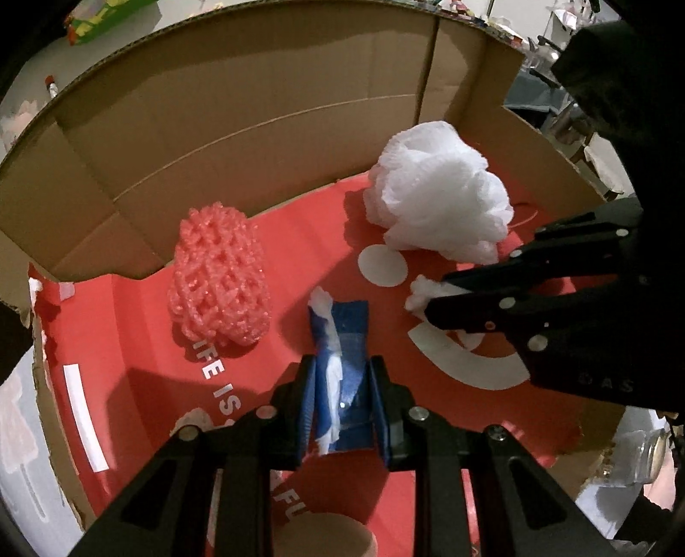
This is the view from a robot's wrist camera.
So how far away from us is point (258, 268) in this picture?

113 millimetres

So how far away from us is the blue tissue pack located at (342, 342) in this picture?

116 millimetres

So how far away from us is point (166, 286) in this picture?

146 millimetres

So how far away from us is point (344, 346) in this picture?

115 millimetres

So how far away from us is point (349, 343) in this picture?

117 millimetres

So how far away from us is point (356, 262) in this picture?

160 millimetres

